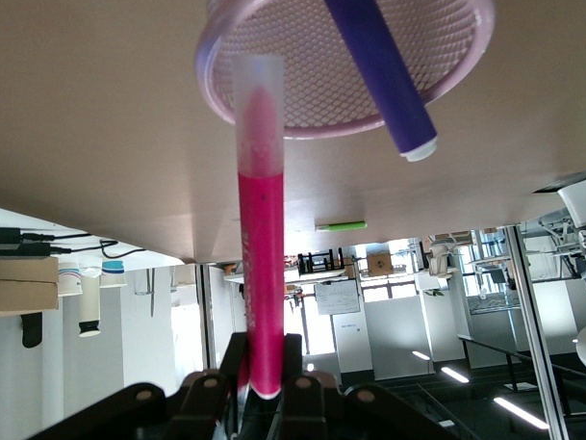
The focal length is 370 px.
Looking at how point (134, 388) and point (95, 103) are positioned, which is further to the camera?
point (95, 103)

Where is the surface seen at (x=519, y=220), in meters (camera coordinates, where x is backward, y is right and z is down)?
(-1.236, 0.756, 0.000)

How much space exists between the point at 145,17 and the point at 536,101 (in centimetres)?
36.5

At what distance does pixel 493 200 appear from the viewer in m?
0.859

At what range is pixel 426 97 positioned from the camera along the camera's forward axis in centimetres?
13.8

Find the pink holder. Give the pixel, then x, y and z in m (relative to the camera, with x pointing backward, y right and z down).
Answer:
(348,131), at (-0.160, 0.024, -0.038)

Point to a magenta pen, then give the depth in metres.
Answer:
(259,248), 0.121 metres

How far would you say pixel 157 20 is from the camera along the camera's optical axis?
0.702 ft

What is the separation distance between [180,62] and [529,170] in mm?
614

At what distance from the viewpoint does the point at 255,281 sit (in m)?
0.127

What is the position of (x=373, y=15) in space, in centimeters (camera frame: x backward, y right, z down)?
(-12.1, 2.6, -6.7)

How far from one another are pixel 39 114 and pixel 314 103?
252 mm

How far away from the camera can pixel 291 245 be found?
1.208 m

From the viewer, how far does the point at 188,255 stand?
3.820 ft

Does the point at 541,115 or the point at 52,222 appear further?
the point at 52,222

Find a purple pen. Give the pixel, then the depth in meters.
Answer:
[377, 68], 0.126 meters

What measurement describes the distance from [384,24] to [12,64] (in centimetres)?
24.0

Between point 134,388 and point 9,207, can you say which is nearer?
point 134,388

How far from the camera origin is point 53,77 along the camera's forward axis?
0.829 feet

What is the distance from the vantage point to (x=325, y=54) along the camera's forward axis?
0.513 ft
